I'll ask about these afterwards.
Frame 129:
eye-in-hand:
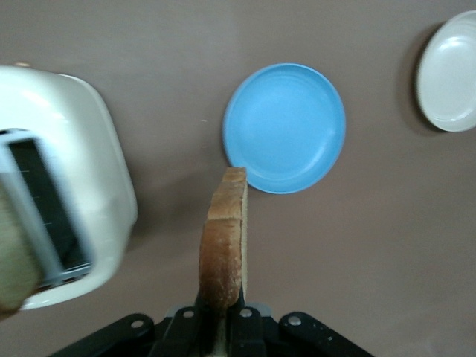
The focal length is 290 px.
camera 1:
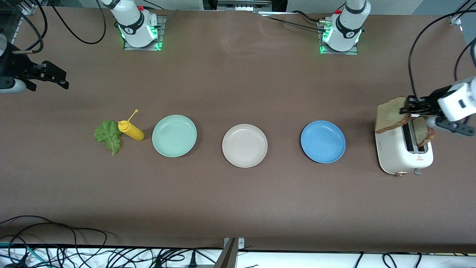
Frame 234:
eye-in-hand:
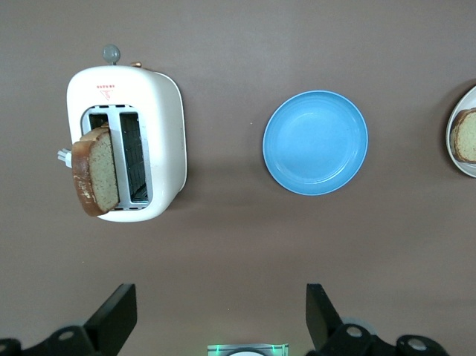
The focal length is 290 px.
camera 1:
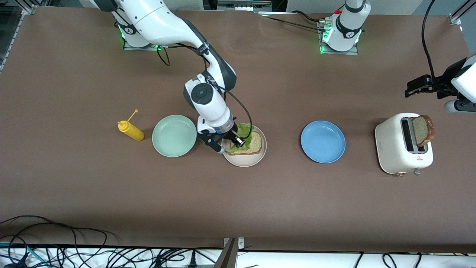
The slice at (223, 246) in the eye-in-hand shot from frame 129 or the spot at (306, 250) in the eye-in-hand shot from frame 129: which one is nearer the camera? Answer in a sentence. The nearer to the camera, of the slice at (223, 246) in the eye-in-hand shot from frame 129 and the spot at (306, 250) in the eye-in-hand shot from frame 129, is the slice at (223, 246) in the eye-in-hand shot from frame 129.
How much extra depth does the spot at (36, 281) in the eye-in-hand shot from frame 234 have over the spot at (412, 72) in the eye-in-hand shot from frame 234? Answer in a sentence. The depth of the spot at (36, 281) in the eye-in-hand shot from frame 234 exceeds that of the spot at (412, 72) in the eye-in-hand shot from frame 234 by 10.4 centimeters.
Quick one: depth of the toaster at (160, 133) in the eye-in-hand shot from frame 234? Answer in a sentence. Seen from the camera, the toaster at (160, 133) in the eye-in-hand shot from frame 234 lies at a depth of 40.2 centimeters.
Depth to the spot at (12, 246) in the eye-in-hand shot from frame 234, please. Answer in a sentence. The spot at (12, 246) in the eye-in-hand shot from frame 234 is at a depth of 61.2 centimeters.
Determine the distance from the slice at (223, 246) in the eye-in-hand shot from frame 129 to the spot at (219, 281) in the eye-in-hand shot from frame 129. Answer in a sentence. From the slice at (223, 246) in the eye-in-hand shot from frame 129 to the spot at (219, 281) in the eye-in-hand shot from frame 129 it is 1.5 centimeters.
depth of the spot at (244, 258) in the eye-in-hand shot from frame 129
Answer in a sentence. The range from the camera to the spot at (244, 258) in the eye-in-hand shot from frame 129 is 17.5 centimeters.
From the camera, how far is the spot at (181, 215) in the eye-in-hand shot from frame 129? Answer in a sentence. The camera is separated from the spot at (181, 215) in the eye-in-hand shot from frame 129 by 46.0 centimeters.
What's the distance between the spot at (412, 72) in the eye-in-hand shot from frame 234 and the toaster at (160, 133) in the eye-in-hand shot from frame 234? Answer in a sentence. The spot at (412, 72) in the eye-in-hand shot from frame 234 and the toaster at (160, 133) in the eye-in-hand shot from frame 234 are 47.2 centimeters apart.
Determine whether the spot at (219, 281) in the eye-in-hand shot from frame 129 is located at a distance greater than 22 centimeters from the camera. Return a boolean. false
